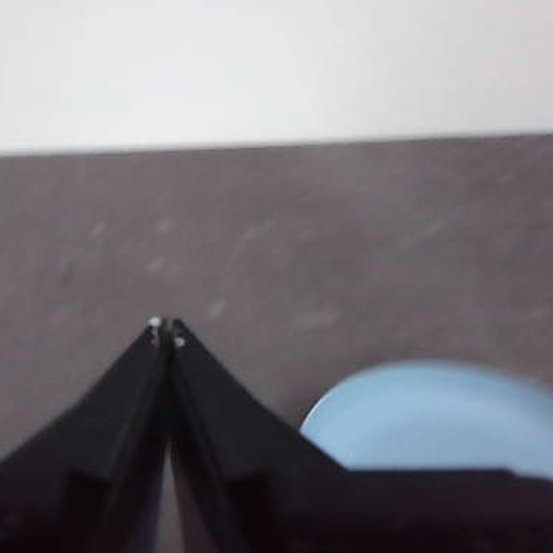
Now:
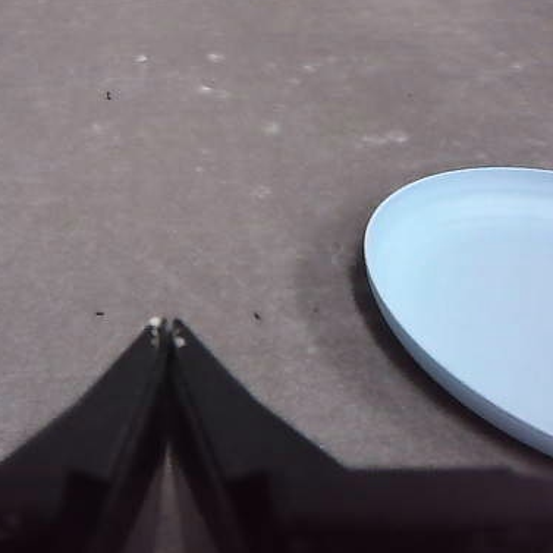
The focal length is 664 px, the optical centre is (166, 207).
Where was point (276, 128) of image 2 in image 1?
[221, 308]
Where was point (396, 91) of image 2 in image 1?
[327, 262]
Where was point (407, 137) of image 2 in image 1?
[335, 316]
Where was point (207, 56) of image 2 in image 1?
[159, 224]
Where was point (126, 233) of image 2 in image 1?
hidden
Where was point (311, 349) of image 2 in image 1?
out of view
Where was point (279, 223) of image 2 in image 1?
hidden
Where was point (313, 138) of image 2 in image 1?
[253, 321]
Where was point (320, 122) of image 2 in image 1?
[259, 301]
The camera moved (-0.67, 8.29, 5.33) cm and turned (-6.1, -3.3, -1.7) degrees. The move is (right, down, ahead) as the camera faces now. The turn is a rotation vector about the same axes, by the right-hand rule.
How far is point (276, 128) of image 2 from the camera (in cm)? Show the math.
Match in image 1: (221, 308)
Lens distortion: small
Without the rotation = (221, 308) rotated by (6.1, 3.3, 1.7) degrees = (257, 239)
Disparity in y = 239 - 128 = 111 px
Pixels from centre = 239 - 207 = 32 px
Depth = (focal length * move down - pixels from centre * move ahead) / disparity = (664 * 8.29 - 32 * 5.33) / 111 = (5504.56 - 170.56) / 111 = 5334 / 111 = 48.1 cm
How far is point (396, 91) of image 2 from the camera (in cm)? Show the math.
Match in image 1: (327, 262)
Lens distortion: small
Without the rotation = (327, 262) rotated by (6.1, 3.3, 1.7) degrees = (367, 197)
Disparity in y = 197 - 91 = 106 px
Pixels from centre = 197 - 207 = -10 px
Depth = (focal length * move down - pixels from centre * move ahead) / disparity = (664 * 8.29 - (-10) * 5.33) / 106 = (5504.56 - (-53.3)) / 106 = 5557.86 / 106 = 52.4 cm
